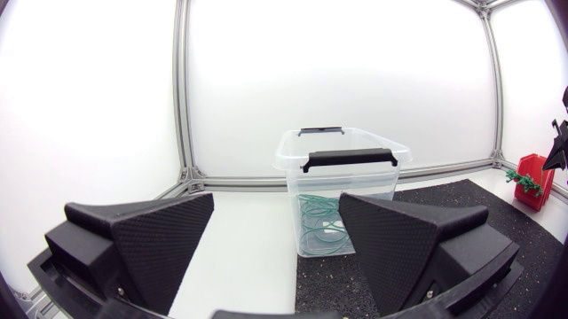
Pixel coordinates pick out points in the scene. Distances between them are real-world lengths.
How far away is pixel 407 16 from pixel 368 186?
2.194 ft

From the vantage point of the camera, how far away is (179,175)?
2.035 ft

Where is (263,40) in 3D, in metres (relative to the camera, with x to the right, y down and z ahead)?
(-0.040, -0.330, 0.574)

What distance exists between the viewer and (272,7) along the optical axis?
0.548m

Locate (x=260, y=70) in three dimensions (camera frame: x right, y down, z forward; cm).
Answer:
(-4.8, -23.1, 59.3)

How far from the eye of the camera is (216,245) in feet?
1.121

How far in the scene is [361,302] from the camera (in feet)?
0.586

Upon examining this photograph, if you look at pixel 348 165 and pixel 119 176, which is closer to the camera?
pixel 348 165

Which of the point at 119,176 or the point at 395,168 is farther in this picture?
the point at 119,176

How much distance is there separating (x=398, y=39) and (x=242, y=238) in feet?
2.426

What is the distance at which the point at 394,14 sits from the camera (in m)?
0.500

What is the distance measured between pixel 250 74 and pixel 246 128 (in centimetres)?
16.9

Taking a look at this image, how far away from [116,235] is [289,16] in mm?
678

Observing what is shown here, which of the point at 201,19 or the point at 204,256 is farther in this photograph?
the point at 201,19

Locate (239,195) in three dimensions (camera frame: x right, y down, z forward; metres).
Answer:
(-0.111, 0.153, 0.587)

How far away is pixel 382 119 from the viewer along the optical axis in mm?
579

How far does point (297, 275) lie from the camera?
0.249 meters

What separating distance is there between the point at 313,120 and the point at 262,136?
167 mm

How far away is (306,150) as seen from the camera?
0.504 meters

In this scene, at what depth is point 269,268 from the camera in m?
0.280

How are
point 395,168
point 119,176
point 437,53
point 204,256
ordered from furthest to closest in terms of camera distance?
point 437,53
point 119,176
point 204,256
point 395,168

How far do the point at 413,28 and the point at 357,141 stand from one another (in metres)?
0.504

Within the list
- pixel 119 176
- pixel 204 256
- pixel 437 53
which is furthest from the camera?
pixel 437 53
